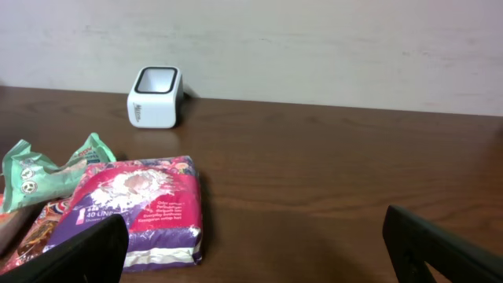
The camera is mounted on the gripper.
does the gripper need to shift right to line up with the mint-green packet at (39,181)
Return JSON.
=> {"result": false}
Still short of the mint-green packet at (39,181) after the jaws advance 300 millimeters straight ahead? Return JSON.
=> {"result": false}
